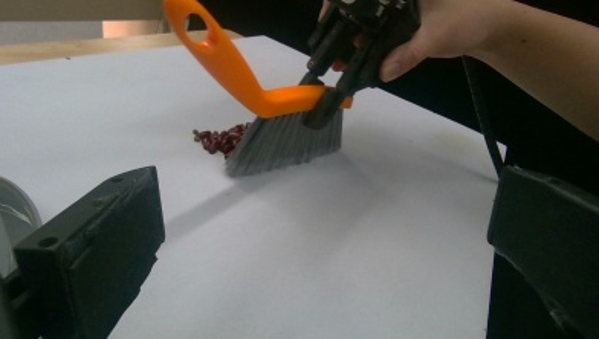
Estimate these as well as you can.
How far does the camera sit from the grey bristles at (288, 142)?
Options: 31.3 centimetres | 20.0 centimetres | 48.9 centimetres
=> 31.3 centimetres
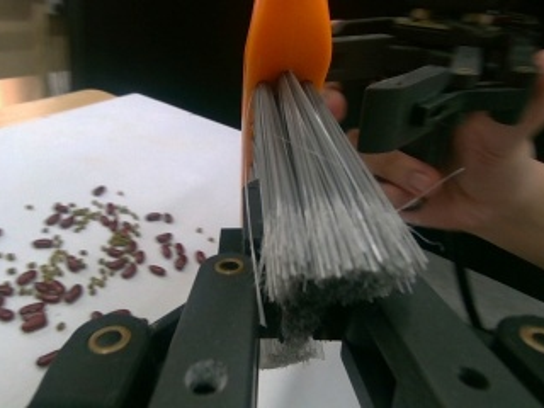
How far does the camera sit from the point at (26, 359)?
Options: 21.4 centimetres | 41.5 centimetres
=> 21.4 centimetres
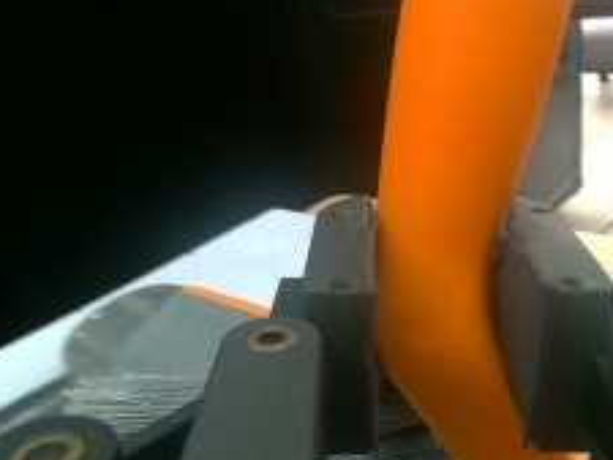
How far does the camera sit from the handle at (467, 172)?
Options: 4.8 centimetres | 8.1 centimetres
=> 8.1 centimetres
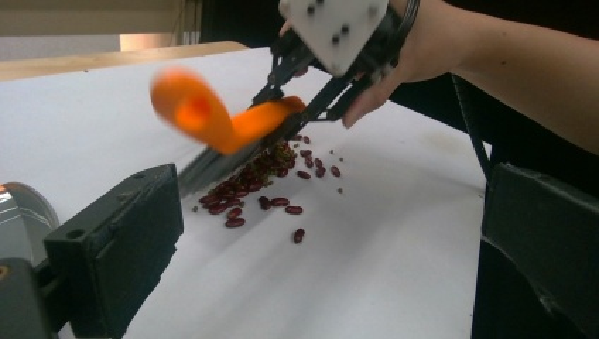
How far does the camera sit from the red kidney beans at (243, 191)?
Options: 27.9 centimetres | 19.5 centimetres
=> 27.9 centimetres
